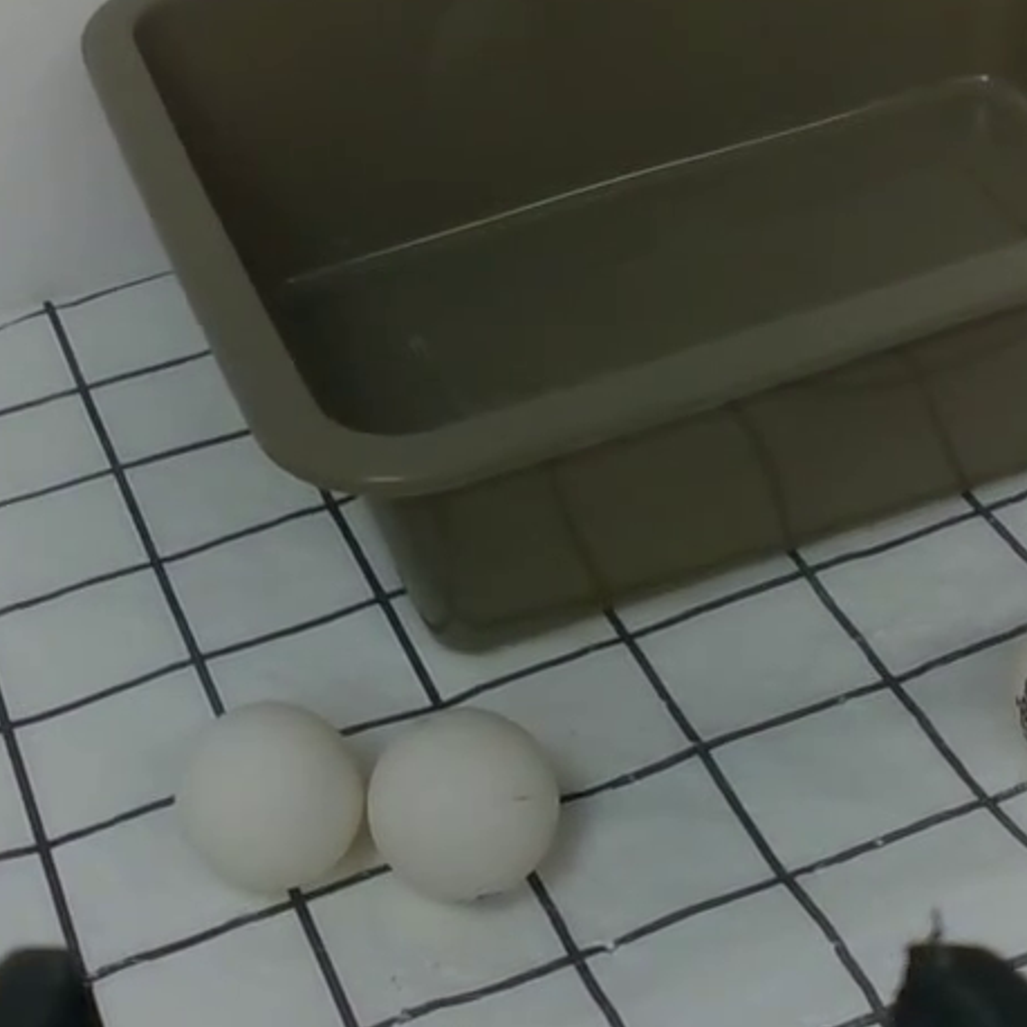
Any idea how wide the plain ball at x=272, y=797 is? ~4 centimetres
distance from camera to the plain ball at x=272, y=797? ~42 centimetres
